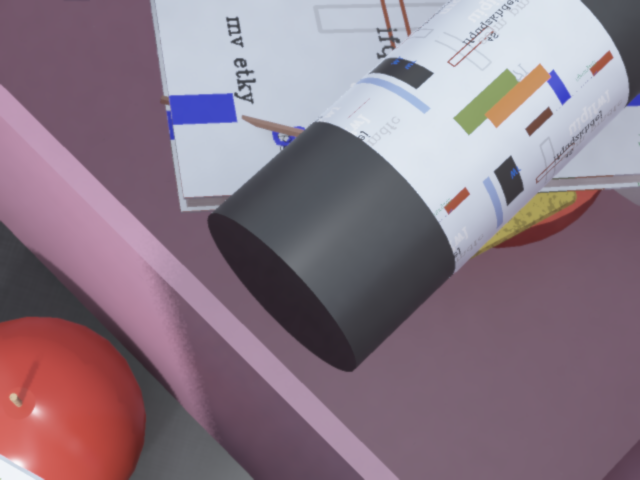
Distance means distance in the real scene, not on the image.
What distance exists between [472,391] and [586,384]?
0.150ft

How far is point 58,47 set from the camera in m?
0.61

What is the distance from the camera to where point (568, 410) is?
560 millimetres

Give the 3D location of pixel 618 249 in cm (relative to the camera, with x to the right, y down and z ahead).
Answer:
(12.3, 0.4, 58.1)

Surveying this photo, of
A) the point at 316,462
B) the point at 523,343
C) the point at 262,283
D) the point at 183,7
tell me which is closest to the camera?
the point at 316,462

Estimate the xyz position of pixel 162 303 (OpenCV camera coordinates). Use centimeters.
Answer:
(-4.3, 1.7, 38.4)

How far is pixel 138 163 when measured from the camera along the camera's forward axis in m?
0.59

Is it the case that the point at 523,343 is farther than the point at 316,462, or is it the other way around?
the point at 523,343

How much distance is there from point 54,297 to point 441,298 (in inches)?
6.20

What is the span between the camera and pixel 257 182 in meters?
0.39

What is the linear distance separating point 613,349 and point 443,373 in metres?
0.07

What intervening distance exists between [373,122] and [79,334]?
0.17 meters

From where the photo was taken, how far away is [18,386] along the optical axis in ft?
1.60

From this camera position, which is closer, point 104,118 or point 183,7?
point 183,7

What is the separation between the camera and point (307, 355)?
1.855 ft

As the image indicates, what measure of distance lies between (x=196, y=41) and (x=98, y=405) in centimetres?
13.2

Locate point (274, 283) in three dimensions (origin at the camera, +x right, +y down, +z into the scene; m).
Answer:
(-0.013, 0.012, 0.396)

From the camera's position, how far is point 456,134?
1.266 feet

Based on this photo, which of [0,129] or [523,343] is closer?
[0,129]

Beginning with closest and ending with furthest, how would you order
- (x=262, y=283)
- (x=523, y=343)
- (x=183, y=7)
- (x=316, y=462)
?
(x=316, y=462)
(x=262, y=283)
(x=183, y=7)
(x=523, y=343)

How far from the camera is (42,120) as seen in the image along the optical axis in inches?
23.48

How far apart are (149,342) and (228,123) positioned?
84 millimetres

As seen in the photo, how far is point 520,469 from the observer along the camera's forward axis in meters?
0.55
